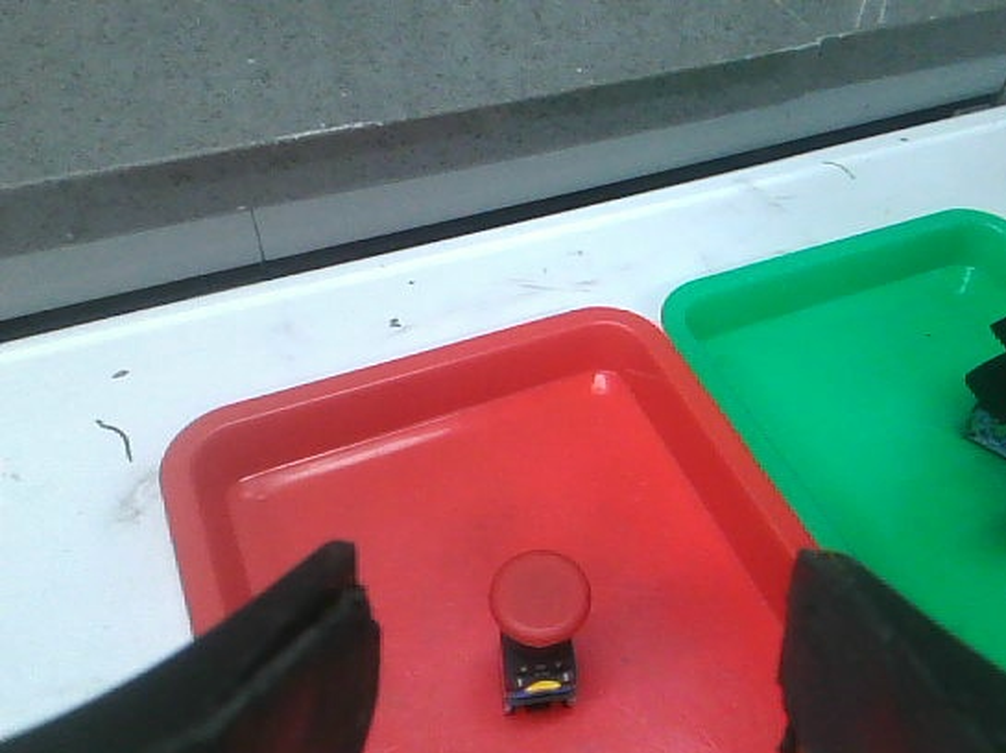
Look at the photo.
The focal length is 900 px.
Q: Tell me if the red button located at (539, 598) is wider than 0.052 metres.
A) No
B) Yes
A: A)
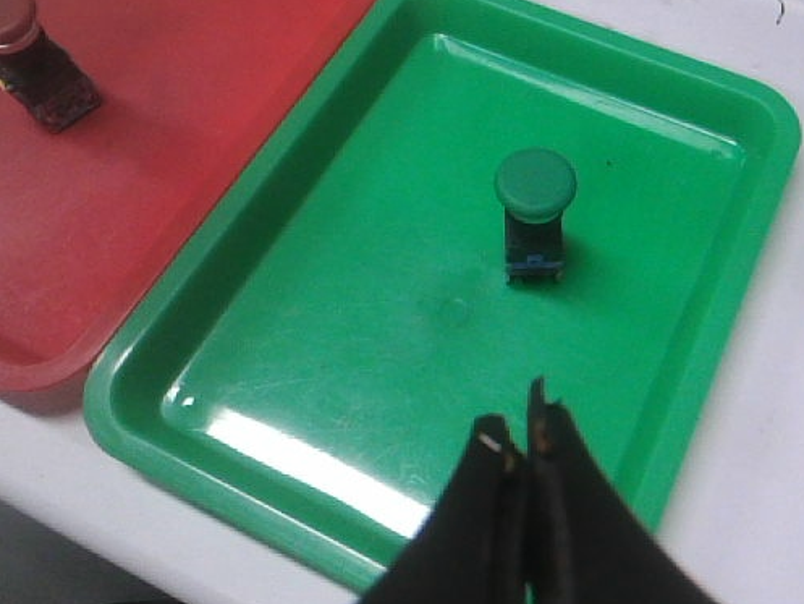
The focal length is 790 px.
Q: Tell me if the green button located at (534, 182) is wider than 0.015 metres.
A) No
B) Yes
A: B)
